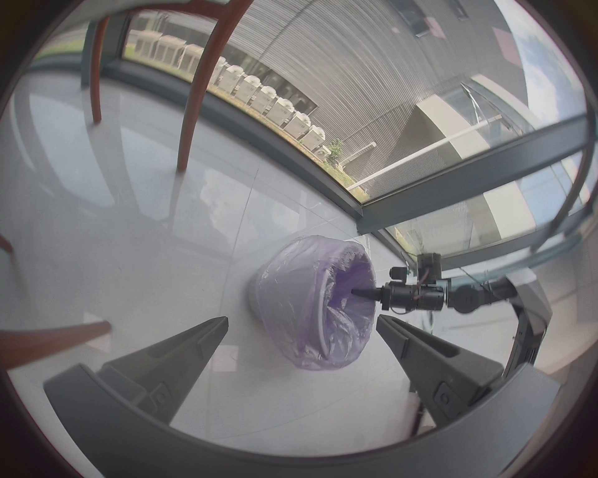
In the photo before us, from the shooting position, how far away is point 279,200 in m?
0.551

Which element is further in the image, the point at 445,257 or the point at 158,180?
the point at 445,257

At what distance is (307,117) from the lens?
0.498m

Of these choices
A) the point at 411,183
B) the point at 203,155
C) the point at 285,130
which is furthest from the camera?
the point at 411,183

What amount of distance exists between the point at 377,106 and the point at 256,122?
1.422 ft

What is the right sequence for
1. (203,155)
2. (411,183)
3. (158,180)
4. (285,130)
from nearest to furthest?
(158,180) → (203,155) → (285,130) → (411,183)

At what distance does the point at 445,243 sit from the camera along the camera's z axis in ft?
3.932

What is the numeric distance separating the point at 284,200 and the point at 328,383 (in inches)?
27.49

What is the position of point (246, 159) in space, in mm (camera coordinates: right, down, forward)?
(-181, -271, 496)

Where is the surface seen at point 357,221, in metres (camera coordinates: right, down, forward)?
(0.327, -0.108, 0.890)

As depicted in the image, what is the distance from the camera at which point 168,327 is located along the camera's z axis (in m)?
0.245

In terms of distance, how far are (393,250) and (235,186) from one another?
1.263 m

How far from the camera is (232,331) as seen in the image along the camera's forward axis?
0.333 metres

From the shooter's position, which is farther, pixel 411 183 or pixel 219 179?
pixel 411 183

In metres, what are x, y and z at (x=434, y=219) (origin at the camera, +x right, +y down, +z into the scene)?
(0.947, -0.145, 0.943)

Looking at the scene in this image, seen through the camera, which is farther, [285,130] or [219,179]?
[285,130]

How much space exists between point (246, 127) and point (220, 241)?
0.398 metres

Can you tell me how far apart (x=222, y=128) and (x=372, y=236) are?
1010mm

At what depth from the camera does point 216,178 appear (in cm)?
40.9

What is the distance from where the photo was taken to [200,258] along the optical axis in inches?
13.11

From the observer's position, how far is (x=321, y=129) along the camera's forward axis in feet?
1.768

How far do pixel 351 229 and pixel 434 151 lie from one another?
0.552 m

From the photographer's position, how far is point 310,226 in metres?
0.628
